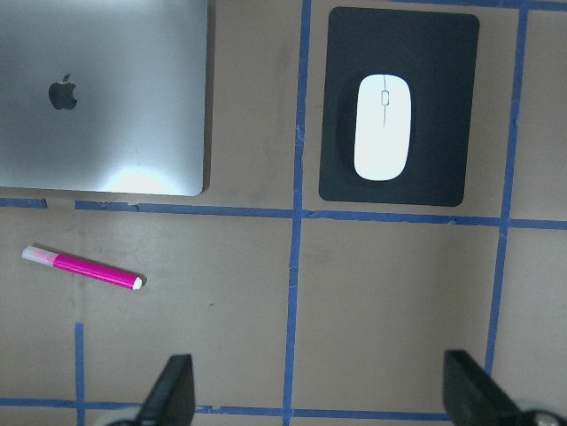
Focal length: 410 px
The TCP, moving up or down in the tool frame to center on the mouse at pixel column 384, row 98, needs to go 0.15 meters up.
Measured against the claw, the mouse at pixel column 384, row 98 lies right.
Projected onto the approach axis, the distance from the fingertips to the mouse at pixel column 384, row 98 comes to 0.29 meters.
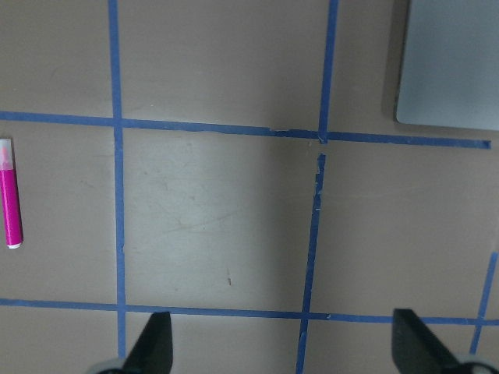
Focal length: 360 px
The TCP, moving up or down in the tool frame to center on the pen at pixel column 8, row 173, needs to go 0.04 meters up.
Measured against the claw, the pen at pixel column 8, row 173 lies left.
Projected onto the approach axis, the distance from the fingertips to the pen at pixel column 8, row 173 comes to 0.27 meters.
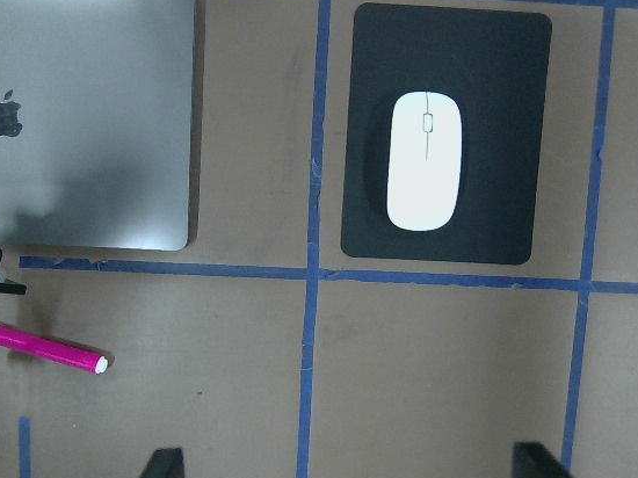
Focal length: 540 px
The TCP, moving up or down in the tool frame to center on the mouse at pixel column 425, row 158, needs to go 0.11 meters up.
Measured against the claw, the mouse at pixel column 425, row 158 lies right.
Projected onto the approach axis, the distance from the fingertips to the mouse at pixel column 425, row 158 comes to 0.29 meters.
